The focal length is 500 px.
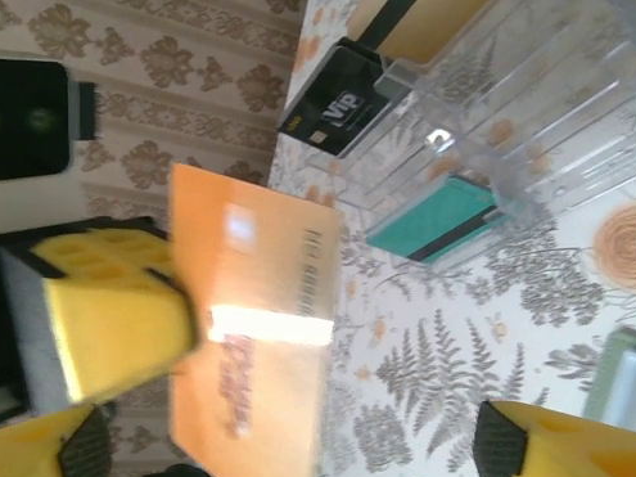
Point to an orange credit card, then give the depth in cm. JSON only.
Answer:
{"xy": [252, 365], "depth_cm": 11.6}

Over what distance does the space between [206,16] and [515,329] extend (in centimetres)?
58.2

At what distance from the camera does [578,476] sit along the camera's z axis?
0.07 meters

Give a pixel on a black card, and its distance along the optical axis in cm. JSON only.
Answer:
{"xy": [342, 108], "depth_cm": 32.5}

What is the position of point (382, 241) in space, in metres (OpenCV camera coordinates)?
(0.044, 0.002, 0.348)

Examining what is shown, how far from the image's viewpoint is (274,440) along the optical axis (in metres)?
0.11

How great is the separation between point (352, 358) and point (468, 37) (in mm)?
283

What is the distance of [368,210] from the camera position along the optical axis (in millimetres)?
453

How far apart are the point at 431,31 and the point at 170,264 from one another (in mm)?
197

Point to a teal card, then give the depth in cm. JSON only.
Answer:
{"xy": [438, 217], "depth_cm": 31.8}

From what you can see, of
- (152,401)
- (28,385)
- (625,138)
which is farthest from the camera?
(152,401)

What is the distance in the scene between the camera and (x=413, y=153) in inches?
15.84

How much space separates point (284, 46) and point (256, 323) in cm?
68.5

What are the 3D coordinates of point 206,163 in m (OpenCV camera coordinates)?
(-0.162, -0.108, 0.718)

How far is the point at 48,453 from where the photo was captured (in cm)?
6.9

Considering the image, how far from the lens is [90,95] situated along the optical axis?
181 millimetres

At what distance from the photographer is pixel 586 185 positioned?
0.898 ft

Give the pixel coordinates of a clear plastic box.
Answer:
(515,95)

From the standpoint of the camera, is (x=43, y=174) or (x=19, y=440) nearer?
(x=19, y=440)

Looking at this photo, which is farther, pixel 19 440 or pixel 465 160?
pixel 465 160

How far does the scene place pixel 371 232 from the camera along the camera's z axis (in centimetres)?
34.5
